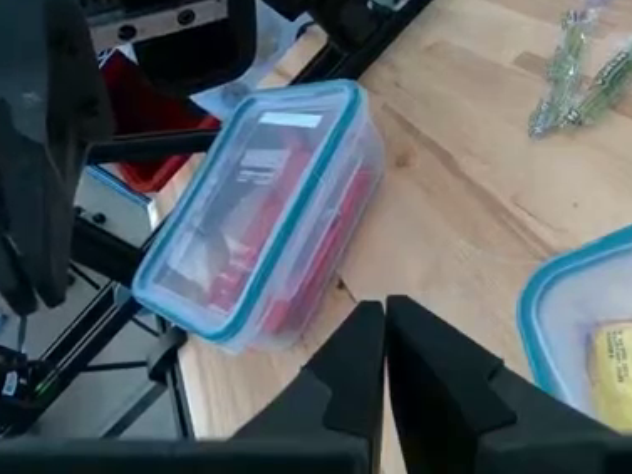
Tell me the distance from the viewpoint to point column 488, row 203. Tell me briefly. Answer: Maybe 37.4cm.
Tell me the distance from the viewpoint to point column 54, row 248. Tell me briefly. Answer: Maybe 13.2cm.
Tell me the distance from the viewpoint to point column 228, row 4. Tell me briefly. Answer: Maybe 19.3cm.
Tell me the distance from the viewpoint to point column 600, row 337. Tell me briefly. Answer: Maybe 23.5cm.
